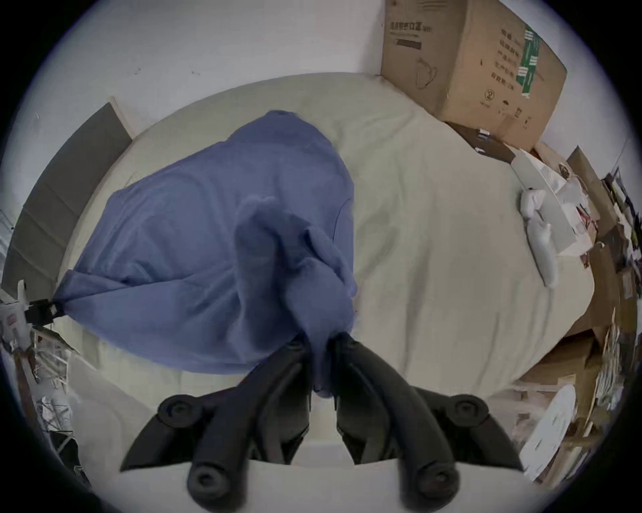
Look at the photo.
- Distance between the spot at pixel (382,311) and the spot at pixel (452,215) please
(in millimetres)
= 175
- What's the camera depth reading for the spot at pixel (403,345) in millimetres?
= 159
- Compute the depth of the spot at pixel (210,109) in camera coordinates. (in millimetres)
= 487
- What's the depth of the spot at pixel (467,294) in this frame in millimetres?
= 176
